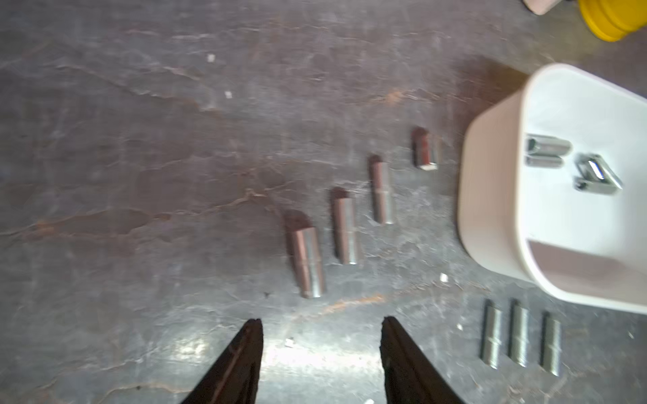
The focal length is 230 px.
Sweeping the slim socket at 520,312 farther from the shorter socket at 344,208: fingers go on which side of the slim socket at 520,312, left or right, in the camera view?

left

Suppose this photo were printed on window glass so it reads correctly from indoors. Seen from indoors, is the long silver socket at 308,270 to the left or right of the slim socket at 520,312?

left

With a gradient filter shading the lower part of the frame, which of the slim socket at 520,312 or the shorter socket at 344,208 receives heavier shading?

the slim socket

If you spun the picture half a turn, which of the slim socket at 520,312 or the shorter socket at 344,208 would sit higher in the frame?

the slim socket

